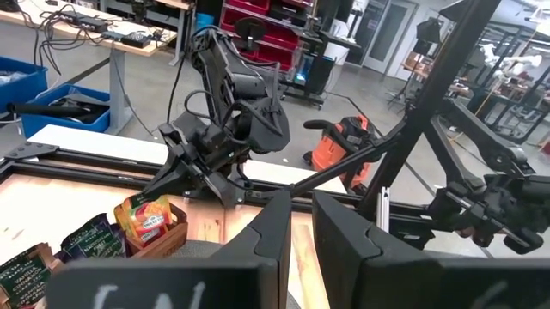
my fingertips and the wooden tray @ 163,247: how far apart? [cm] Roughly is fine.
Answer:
38 centimetres
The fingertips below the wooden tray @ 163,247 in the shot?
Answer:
no
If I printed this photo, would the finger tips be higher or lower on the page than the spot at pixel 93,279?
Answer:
higher
